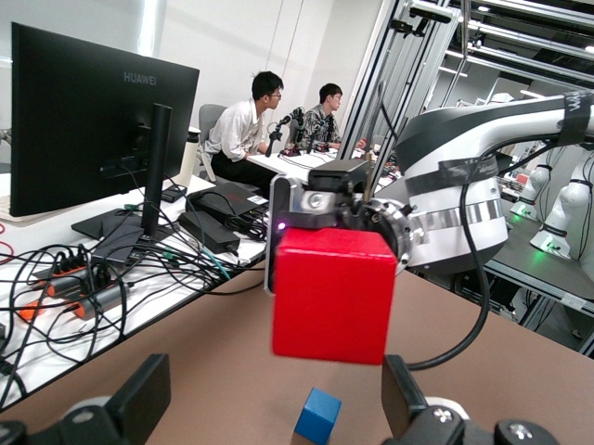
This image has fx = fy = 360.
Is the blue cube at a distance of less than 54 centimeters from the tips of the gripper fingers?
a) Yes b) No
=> a)
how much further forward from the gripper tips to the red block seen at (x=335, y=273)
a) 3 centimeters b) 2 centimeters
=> a)
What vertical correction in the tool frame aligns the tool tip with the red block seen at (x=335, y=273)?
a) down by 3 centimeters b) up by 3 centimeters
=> b)
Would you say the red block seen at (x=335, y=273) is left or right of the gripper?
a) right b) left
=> a)
